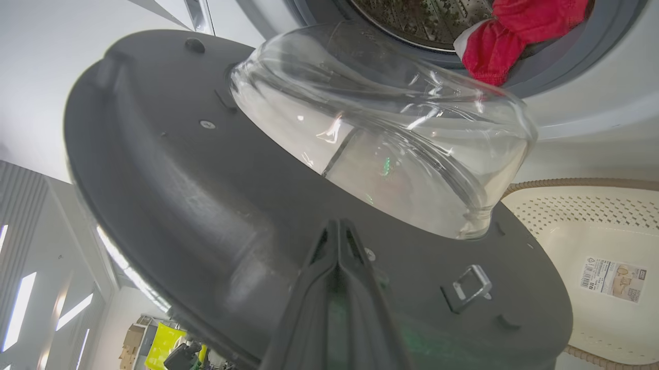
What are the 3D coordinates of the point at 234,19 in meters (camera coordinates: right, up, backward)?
(-0.127, 0.223, -0.335)

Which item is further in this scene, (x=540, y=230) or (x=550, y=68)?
(x=540, y=230)

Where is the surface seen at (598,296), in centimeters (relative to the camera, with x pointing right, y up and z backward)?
(41.3, -17.1, -36.8)

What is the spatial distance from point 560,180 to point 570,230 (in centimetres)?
13.0

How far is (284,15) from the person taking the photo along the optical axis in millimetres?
308

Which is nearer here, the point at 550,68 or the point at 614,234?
the point at 550,68

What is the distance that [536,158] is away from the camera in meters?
0.406

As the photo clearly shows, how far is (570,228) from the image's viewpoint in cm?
43.7

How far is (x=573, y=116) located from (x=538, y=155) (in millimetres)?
117

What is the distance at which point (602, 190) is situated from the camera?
0.348 meters

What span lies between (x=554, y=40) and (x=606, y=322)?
1.319 feet

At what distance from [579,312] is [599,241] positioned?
0.119 meters

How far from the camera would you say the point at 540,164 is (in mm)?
411

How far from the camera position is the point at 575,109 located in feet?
0.928

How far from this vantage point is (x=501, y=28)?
303 millimetres

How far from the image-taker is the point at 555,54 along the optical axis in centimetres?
24.3

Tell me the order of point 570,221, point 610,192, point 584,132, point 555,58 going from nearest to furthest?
point 555,58 < point 584,132 < point 610,192 < point 570,221

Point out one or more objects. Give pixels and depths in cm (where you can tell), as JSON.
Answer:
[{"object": "washing machine door", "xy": [179, 195]}, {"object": "clothes", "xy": [520, 31], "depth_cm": 27.8}]
